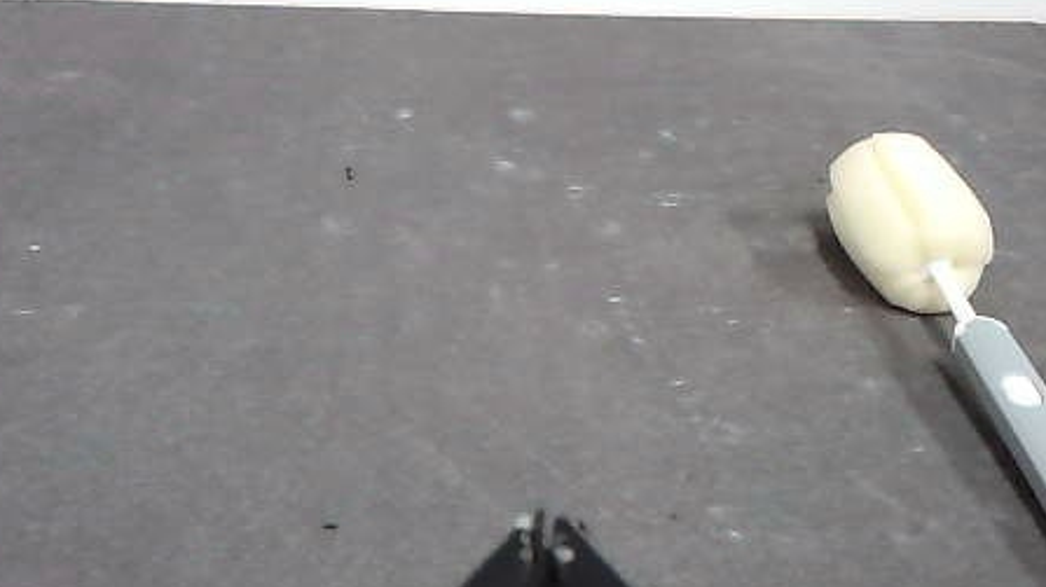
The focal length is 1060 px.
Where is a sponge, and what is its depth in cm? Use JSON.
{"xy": [904, 211], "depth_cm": 40.5}
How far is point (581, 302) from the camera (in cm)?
41.6
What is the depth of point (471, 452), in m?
0.333
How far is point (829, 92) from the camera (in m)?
0.647
